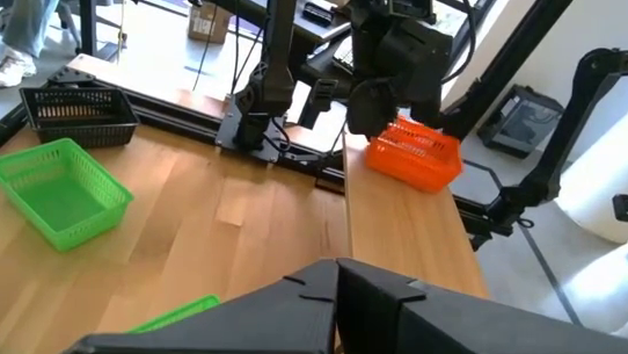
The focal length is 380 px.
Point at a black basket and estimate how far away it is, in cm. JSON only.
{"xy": [87, 116], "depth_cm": 68.2}
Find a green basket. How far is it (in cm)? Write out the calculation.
Location: (64, 192)
Endpoints: (24, 151), (104, 231)
Span in the image = sqrt((104 - 24)^2 + (231 - 151)^2) = 113 px
True span ≈ 16.1 cm
Depth = focal length * true span / span in the image = 380 * 16.1 / 113 = 54.1 cm
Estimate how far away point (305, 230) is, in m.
0.677
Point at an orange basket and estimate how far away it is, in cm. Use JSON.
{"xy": [401, 159], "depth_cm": 58.6}
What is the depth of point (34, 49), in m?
2.124
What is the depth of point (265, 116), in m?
0.715
